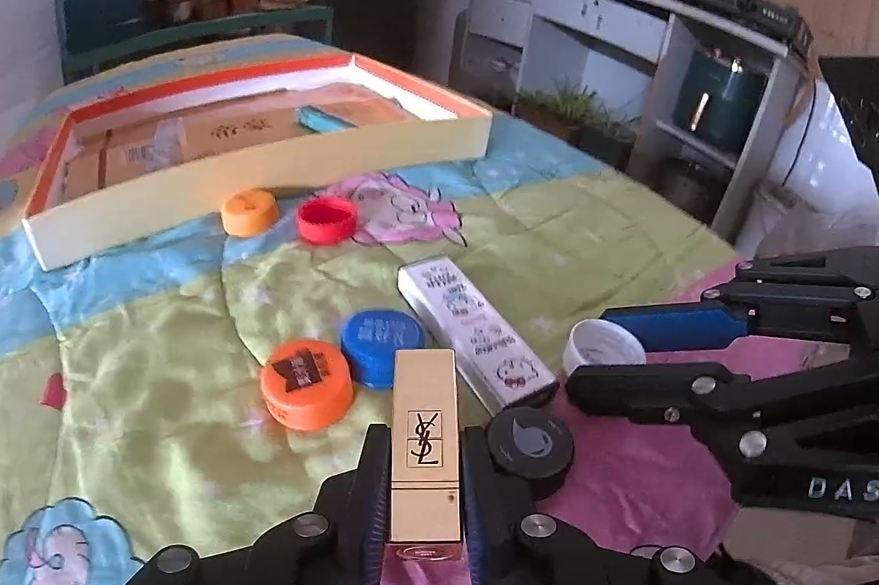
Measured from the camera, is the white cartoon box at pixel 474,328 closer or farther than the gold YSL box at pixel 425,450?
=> farther
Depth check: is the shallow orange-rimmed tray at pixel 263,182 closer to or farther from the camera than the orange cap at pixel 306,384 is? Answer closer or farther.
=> farther
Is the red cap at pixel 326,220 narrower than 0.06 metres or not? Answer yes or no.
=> yes
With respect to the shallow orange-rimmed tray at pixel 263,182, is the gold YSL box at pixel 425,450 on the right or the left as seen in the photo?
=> right
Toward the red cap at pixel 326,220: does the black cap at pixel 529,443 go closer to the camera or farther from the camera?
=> farther
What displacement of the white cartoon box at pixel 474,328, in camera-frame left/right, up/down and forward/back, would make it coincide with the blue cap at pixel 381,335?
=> left: 0.03 metres; down: 0.00 metres; back: 0.01 metres
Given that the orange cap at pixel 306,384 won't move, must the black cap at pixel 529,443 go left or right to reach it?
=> left
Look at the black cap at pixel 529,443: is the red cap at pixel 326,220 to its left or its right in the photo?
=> left
